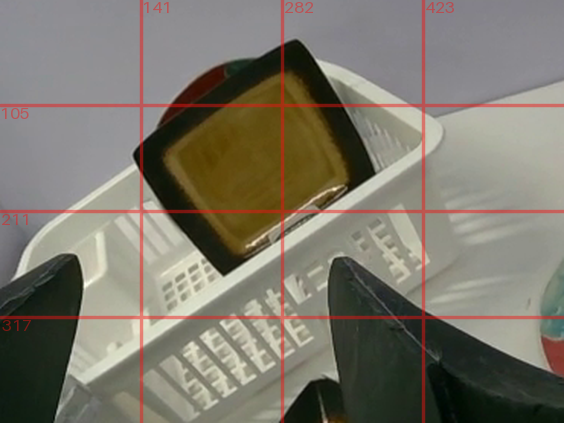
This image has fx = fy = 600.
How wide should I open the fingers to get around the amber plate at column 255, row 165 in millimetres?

200 millimetres.

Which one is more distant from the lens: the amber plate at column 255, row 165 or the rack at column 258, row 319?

The amber plate.

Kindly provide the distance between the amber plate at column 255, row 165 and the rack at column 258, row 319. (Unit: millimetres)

162 millimetres.

